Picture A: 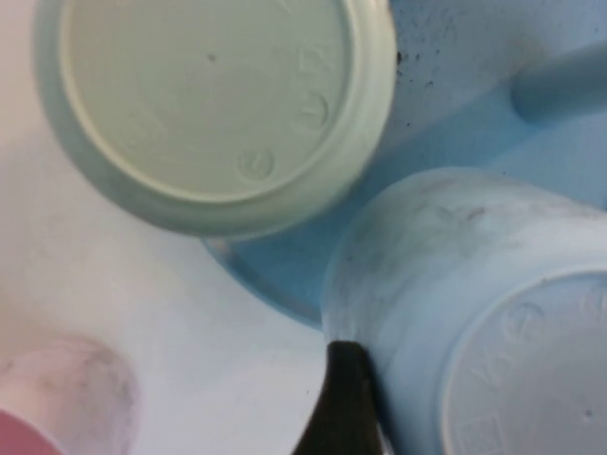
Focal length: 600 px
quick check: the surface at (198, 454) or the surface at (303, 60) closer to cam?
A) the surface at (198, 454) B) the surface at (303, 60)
B
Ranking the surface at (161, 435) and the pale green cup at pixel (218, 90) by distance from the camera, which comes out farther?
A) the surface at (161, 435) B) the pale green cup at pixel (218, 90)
A
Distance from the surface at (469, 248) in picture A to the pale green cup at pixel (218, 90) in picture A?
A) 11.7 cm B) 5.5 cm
B
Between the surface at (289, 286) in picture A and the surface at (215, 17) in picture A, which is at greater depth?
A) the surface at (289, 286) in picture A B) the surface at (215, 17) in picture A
A
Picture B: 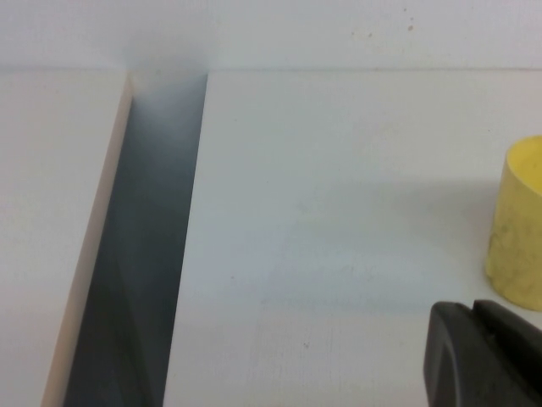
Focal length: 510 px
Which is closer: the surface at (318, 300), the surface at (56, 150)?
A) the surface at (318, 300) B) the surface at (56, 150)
A
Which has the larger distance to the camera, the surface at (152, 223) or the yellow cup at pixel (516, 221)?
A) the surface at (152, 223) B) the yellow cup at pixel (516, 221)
A
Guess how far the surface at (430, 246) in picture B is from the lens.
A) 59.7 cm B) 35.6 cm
B
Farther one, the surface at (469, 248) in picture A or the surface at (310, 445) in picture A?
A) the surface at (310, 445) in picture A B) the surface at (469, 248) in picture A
B
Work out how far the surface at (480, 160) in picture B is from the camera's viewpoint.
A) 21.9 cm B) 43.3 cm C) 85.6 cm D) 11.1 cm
B
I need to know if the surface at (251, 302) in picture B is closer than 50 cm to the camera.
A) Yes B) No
A
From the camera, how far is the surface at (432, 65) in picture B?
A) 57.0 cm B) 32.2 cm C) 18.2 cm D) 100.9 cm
A
